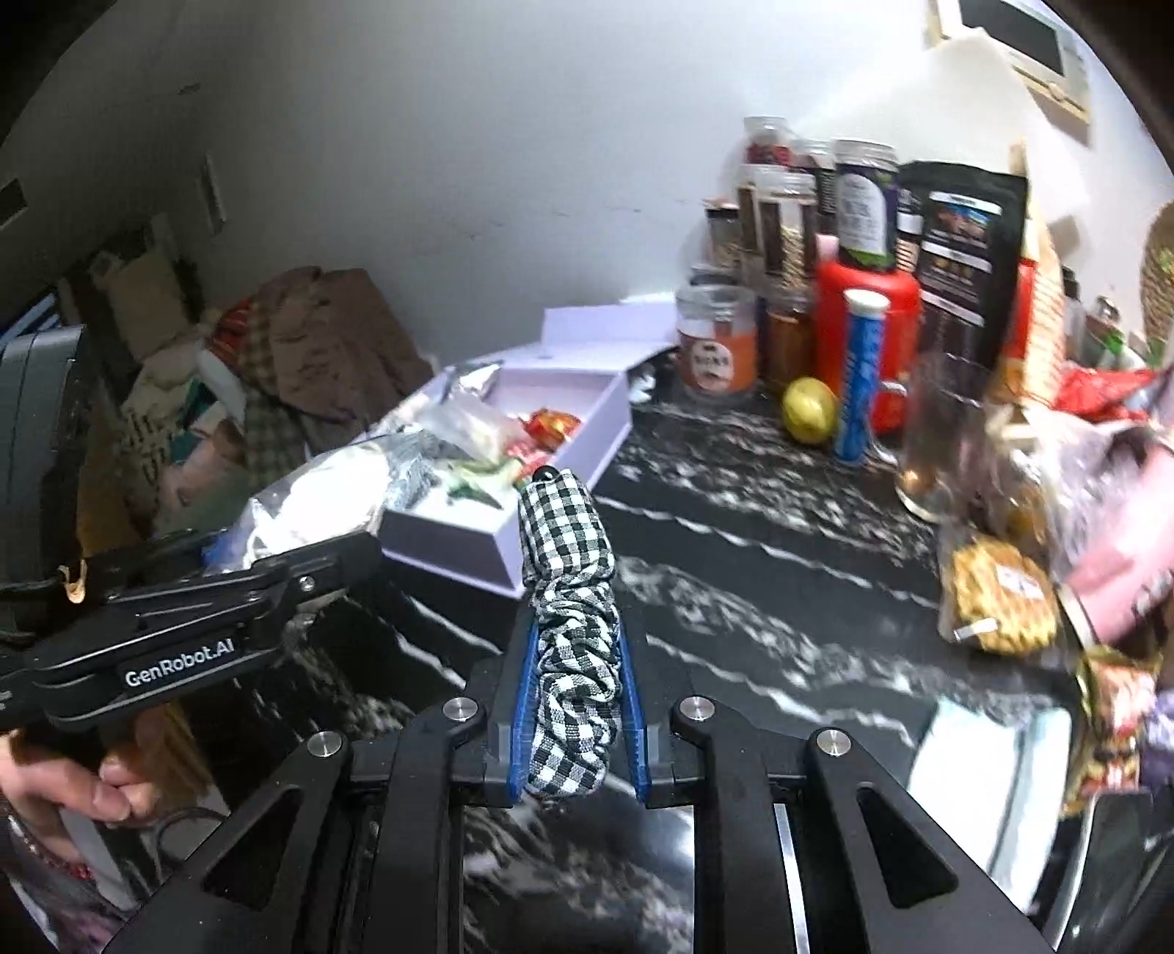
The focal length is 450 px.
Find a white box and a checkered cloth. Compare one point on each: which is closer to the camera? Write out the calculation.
White box: at (467, 541), depth ≈ 28.2 cm
Checkered cloth: at (569, 561), depth ≈ 11.9 cm
Comparison: 11.9 < 28.2
Closer to the camera: checkered cloth
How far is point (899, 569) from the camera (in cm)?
24.9
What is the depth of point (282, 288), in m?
0.73
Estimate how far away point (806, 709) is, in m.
0.20
